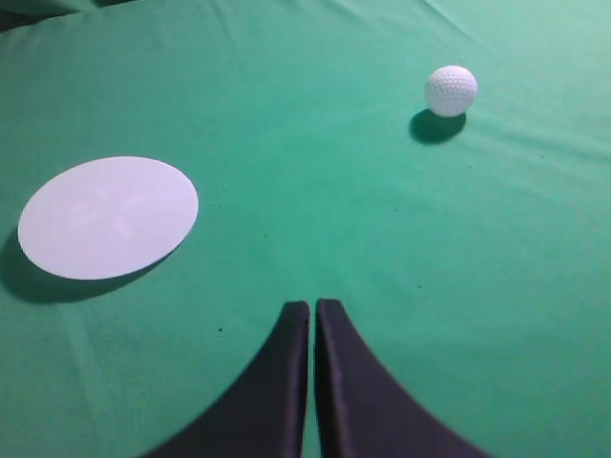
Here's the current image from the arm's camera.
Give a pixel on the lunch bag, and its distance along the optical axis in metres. no lunch bag visible
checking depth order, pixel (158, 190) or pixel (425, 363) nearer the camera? pixel (425, 363)
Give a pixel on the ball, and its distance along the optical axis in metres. (452, 92), 0.359 meters
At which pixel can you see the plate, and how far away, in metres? (107, 216), 0.331 meters
